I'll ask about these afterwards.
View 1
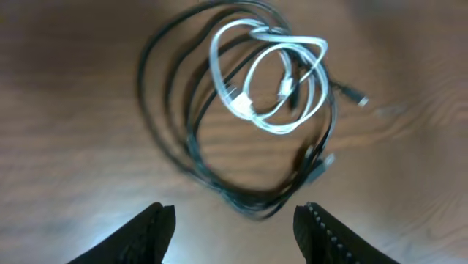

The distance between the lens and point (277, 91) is 25.8 cm.
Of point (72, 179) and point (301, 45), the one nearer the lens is point (72, 179).
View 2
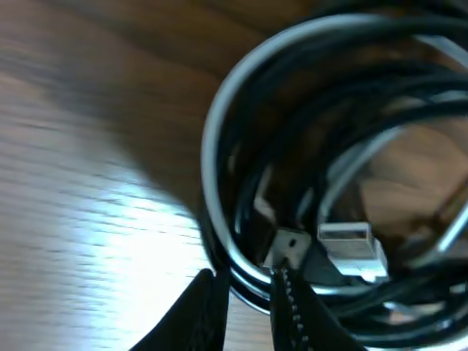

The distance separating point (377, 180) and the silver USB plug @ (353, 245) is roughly 2.4 cm.
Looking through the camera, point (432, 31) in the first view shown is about 42.6 cm away.
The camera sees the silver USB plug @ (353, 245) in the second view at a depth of 9.6 cm.
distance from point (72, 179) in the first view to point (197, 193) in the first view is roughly 9.7 cm
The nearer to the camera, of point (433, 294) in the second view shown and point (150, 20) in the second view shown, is point (150, 20) in the second view shown.
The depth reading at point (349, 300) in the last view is 10.9 cm.
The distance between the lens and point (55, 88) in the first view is 16.3 cm.
